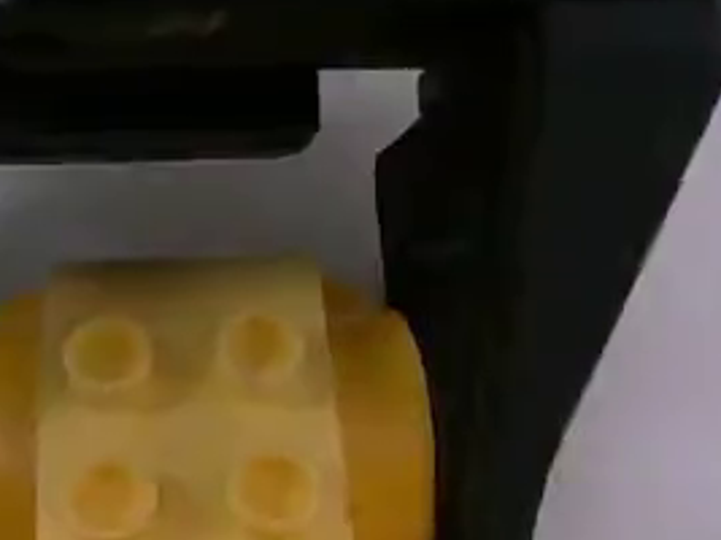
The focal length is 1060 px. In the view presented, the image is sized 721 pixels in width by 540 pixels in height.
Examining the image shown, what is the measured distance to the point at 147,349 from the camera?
0.360 feet

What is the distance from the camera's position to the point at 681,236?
18.2 centimetres

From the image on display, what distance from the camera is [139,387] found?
0.108 m

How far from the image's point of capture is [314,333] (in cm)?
11.6

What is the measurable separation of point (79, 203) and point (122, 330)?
0.067 meters

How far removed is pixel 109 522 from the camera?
100mm

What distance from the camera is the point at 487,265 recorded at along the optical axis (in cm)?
10.8

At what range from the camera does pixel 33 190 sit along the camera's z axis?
17.3cm

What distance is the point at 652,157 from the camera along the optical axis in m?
0.104

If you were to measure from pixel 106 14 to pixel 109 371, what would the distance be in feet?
0.120

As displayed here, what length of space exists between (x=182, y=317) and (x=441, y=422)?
3.1 centimetres

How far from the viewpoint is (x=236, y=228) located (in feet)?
0.568

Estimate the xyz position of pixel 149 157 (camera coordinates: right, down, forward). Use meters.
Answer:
(-0.029, -0.015, 0.144)

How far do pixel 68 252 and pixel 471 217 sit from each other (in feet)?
0.262

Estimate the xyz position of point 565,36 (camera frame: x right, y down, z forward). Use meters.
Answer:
(0.018, -0.020, 0.100)

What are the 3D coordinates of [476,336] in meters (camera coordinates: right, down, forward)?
(0.011, 0.007, 0.110)

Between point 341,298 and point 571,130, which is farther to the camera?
point 341,298

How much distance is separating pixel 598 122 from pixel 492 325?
2.1 centimetres

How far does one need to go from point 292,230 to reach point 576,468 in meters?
0.057
